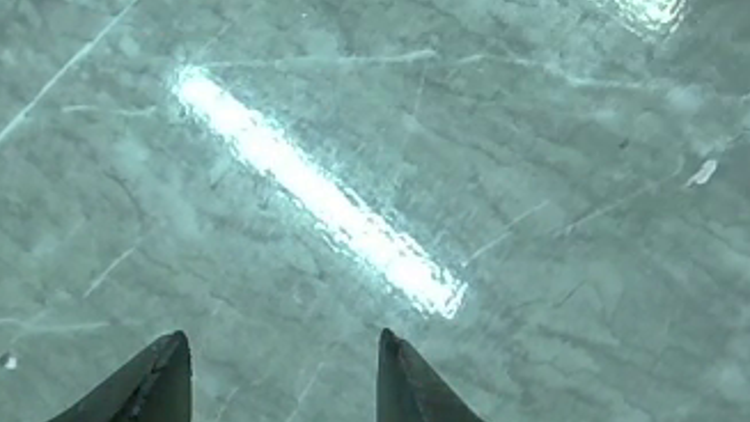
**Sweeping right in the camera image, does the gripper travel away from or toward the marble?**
away from

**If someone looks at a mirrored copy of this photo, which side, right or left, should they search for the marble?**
right

